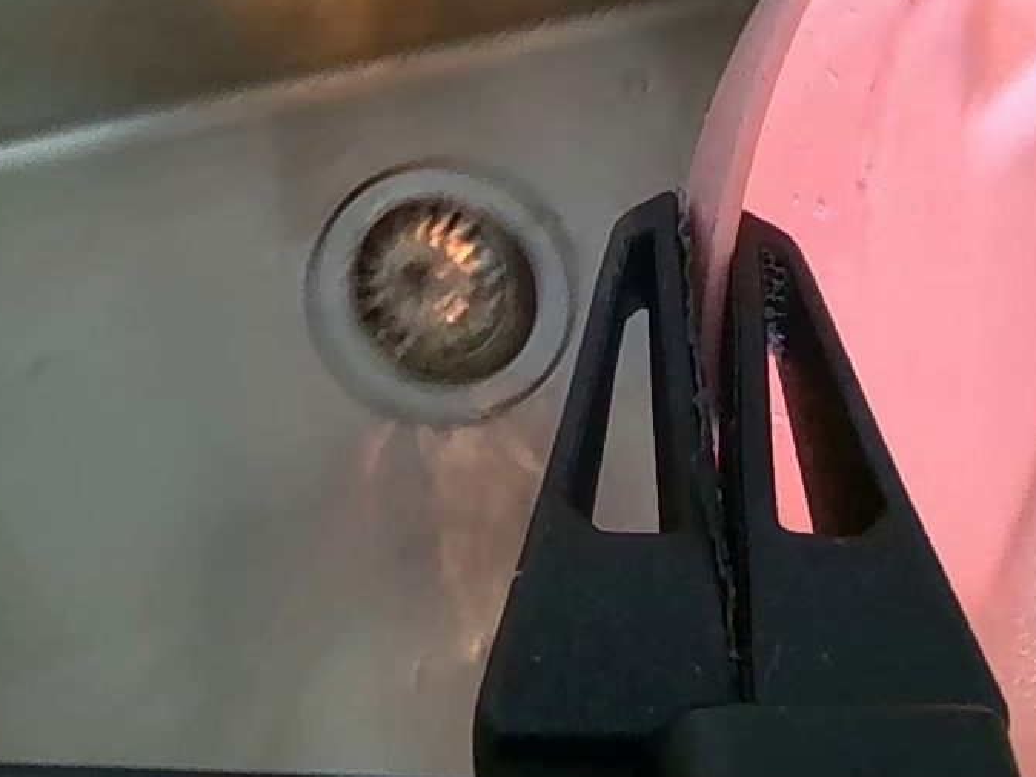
Is the drain strainer at (438, 284)'s width bigger than 20cm? (Y/N) Answer: N
